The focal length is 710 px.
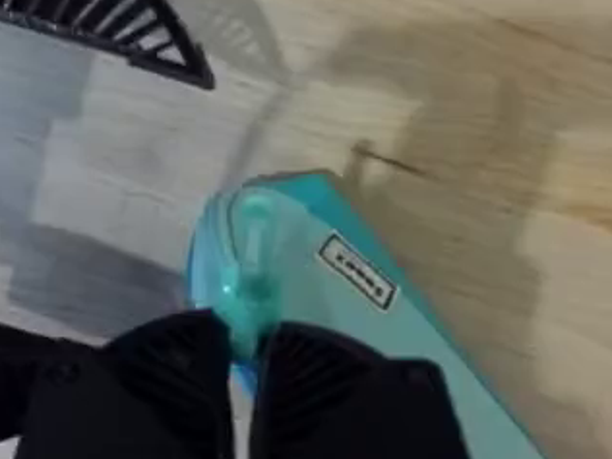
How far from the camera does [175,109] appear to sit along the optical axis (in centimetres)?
31.5

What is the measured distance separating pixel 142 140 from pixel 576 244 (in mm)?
192

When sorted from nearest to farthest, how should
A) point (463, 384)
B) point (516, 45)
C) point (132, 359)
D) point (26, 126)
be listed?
point (132, 359) < point (463, 384) < point (516, 45) < point (26, 126)

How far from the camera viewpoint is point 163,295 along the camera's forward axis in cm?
32.6

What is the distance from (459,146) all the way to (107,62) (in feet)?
0.519

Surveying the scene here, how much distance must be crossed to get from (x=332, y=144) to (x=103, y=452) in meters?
0.199

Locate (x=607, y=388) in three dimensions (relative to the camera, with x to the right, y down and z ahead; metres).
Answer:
(0.128, 0.068, 0.314)

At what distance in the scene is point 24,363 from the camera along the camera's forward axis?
0.665 ft

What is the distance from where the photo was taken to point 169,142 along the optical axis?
1.041ft

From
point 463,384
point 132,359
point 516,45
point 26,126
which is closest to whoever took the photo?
point 132,359

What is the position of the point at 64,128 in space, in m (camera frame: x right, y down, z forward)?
(-0.111, -0.047, 0.321)

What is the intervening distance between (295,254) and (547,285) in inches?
5.26

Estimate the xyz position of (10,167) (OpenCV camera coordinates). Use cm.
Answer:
(-14.0, -3.0, 32.6)

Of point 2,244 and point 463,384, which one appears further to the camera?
point 2,244

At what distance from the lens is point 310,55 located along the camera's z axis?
0.307 m

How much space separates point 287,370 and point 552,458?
0.647 feet

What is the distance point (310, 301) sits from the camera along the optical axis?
224 millimetres

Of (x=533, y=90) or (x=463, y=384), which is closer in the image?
(x=463, y=384)

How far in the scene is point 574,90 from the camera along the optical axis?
0.300 meters

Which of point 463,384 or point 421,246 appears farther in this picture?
point 421,246

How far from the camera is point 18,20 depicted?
0.612 ft

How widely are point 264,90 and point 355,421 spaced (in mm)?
192

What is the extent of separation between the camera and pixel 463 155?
307 millimetres
